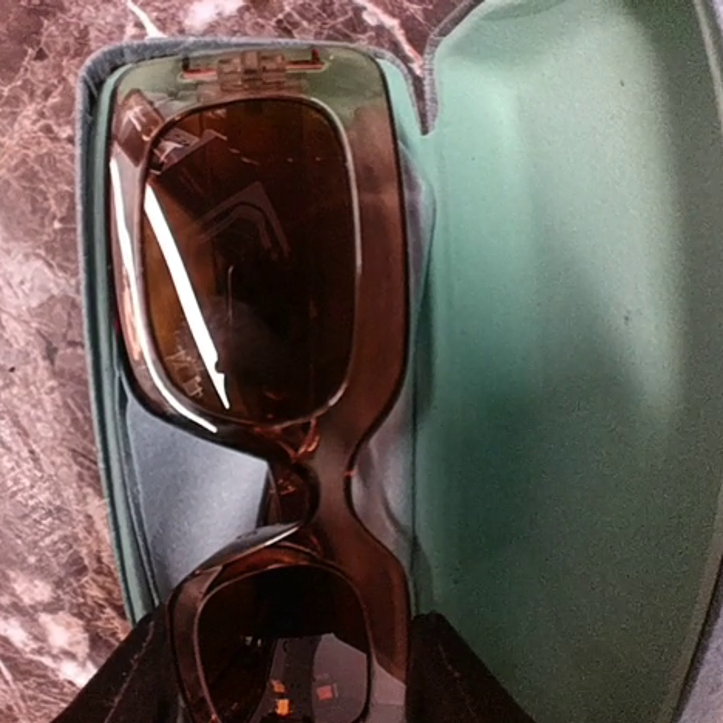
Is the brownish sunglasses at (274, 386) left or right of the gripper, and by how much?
left: 0.3 centimetres
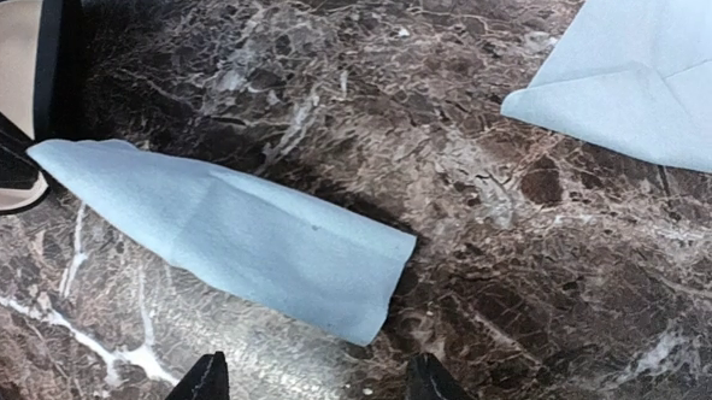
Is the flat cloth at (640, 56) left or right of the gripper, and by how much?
right: 12.5 centimetres
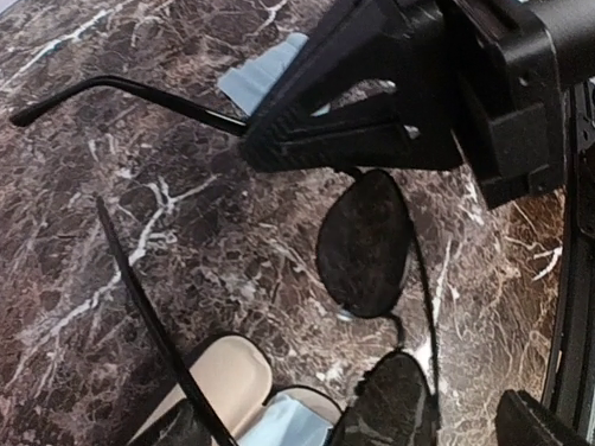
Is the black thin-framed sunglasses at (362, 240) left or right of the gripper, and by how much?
right: 0.4 centimetres
